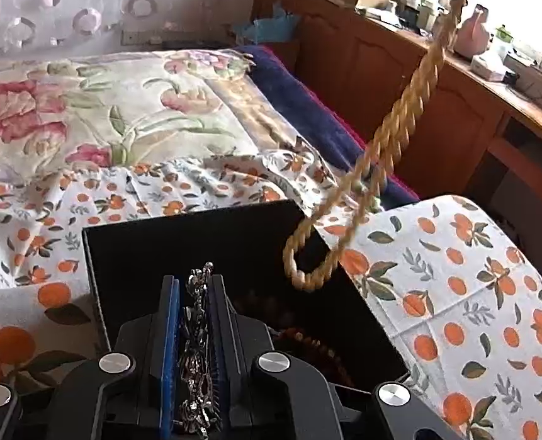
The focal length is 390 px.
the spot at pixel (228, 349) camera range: 8.7 centimeters
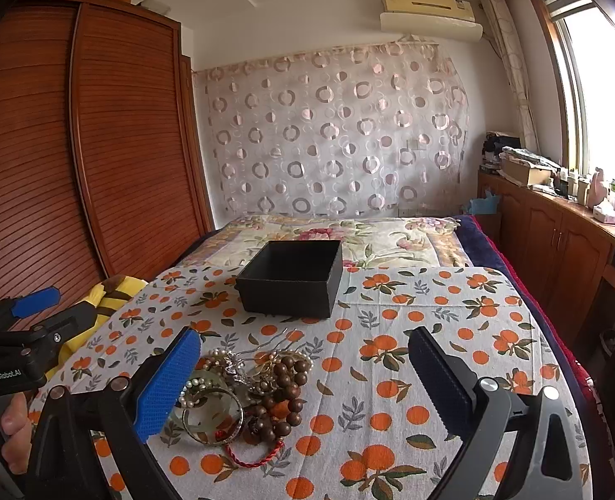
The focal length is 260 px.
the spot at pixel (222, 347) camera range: 29.6 centimeters
